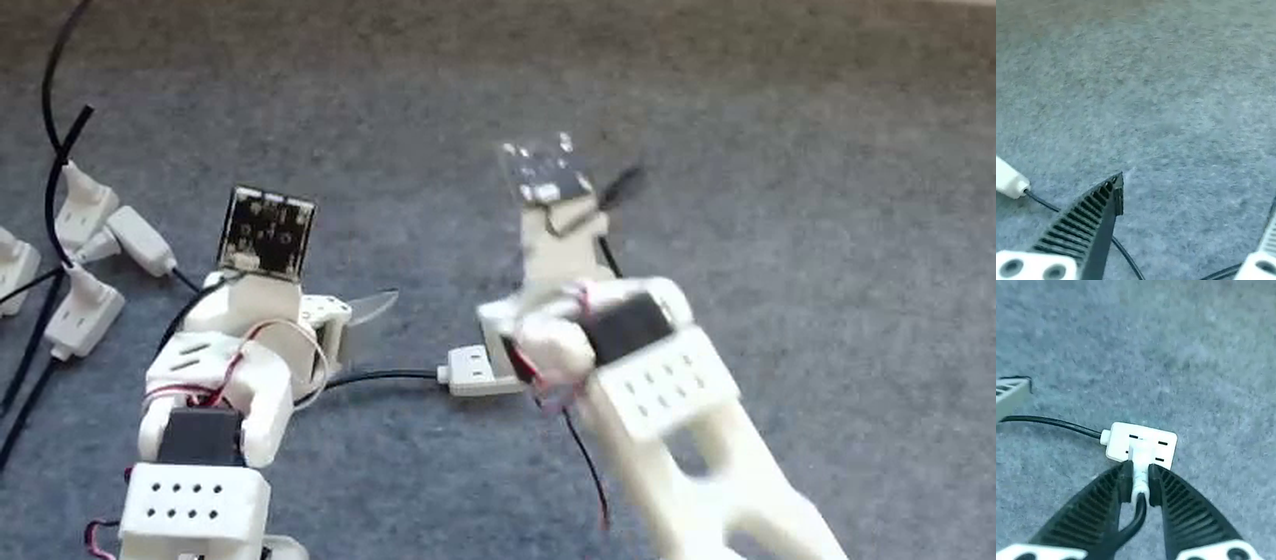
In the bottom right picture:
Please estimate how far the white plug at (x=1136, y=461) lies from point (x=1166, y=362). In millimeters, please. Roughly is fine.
Roughly 98 mm
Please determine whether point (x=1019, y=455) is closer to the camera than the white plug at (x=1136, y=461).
No
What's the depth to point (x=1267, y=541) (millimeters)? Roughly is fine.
Roughly 192 mm
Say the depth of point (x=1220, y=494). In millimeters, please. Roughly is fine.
Roughly 197 mm
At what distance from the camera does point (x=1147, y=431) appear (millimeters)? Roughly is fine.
Roughly 187 mm
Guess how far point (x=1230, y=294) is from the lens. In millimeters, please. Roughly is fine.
Roughly 198 mm
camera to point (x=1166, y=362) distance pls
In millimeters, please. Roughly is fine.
Roughly 204 mm
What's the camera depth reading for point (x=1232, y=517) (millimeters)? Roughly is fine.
Roughly 196 mm
